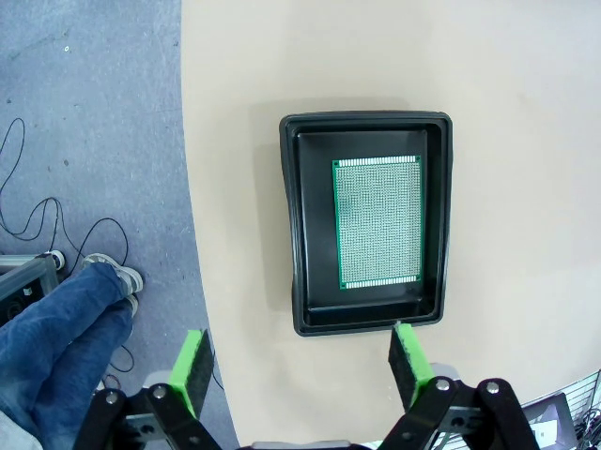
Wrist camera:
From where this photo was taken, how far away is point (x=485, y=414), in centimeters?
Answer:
Depth: 8.5 centimeters.
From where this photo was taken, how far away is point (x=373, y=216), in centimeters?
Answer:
Depth: 29.5 centimeters.
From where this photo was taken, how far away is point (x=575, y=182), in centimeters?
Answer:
Depth: 29.3 centimeters.
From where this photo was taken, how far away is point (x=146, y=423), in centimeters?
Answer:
Depth: 8.7 centimeters.
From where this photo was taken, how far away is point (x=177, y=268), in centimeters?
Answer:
Depth: 122.2 centimeters.
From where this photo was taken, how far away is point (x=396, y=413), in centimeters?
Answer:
Depth: 36.2 centimeters.
